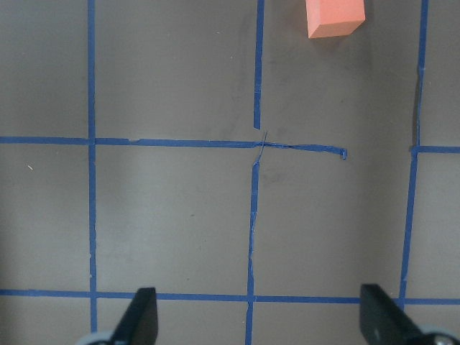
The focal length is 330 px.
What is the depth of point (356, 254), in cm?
51.3
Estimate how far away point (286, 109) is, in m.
0.490
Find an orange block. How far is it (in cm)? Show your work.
Position in the image: (331, 18)
Edge pixels: (307, 19), (364, 19)
Apparent span = 364 - 307 = 57 px
Actual span ~ 7.9 cm
Depth = focal length * actual span / apparent span = 330 * 7.9 / 57 = 45.7 cm
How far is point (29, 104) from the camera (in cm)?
48.8
